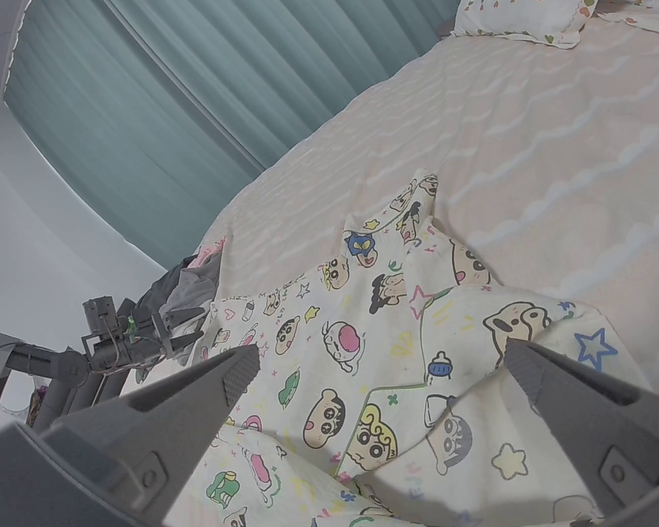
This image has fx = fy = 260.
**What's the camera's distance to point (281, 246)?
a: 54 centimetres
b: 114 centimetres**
a

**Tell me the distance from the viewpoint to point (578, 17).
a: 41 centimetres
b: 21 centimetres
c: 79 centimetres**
b

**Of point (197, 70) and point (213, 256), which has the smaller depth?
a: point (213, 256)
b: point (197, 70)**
a

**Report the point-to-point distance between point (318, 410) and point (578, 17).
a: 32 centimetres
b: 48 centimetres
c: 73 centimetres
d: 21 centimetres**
c

